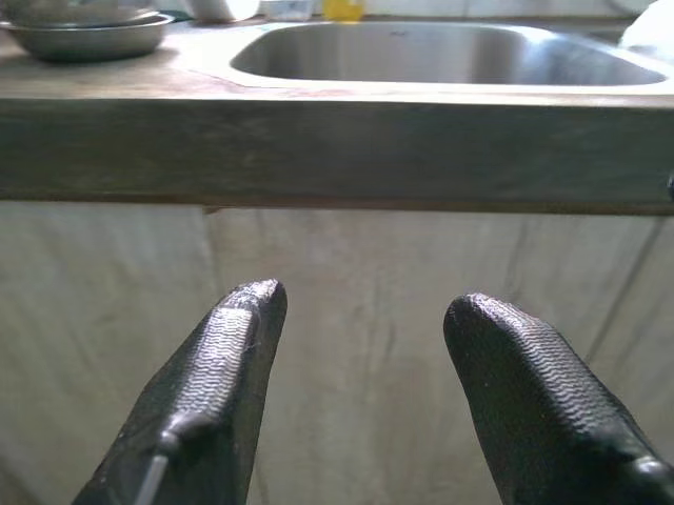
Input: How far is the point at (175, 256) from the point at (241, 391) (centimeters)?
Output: 36.1 cm.
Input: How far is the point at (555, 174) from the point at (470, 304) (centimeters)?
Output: 26.0 cm.
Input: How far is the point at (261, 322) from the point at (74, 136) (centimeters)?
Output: 30.7 cm.
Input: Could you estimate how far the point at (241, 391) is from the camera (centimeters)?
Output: 6.4 cm.
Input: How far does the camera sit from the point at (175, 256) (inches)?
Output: 15.6 in.
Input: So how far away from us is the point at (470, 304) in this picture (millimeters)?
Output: 95 mm.
